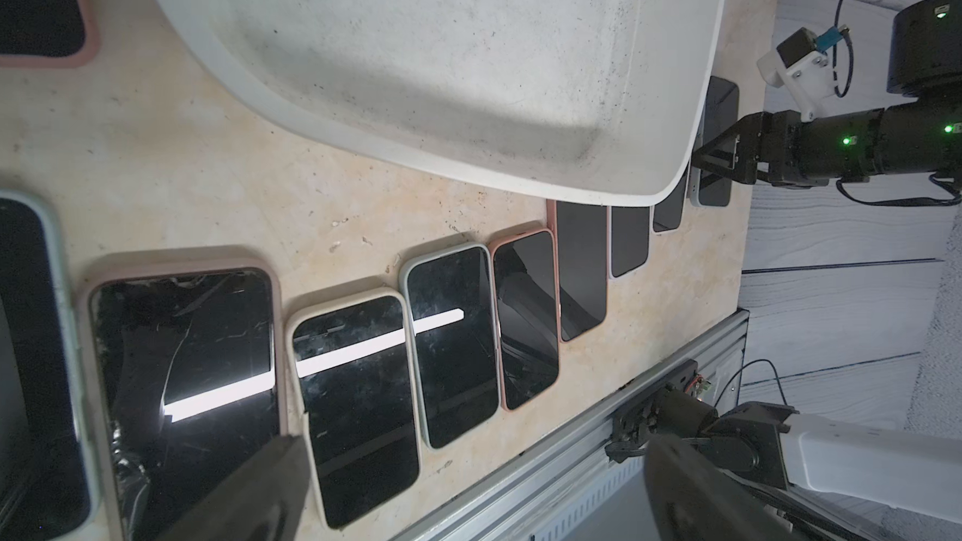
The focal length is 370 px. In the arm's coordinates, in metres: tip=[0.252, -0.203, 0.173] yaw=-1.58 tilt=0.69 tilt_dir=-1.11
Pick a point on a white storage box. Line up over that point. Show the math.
White storage box: at (438, 34)
Where the gripper would land: (309, 288)
Offset right in the image ≈ 0.088 m
Offset up in the image ≈ 0.145 m
Image right, in the arm's axes = (cos(yaw), sin(yaw)) = (cos(-1.58), sin(-1.58)) = (-0.009, -1.000)
Image up, in the arm's axes = (-sin(yaw), cos(yaw)) = (1.000, -0.009)
Move = offset right × image right + offset up × image up = 0.088 × (-0.009, -1.000) + 0.145 × (1.000, -0.009) = (0.144, -0.089) m
Target = tip + move = (0.252, -0.203) + (0.144, -0.089) = (0.396, -0.292) m
Length of the move = √(0.144² + (-0.089)²) = 0.169 m
Lined up already (within 0.02 m)? 0.169 ≥ 0.02, so no
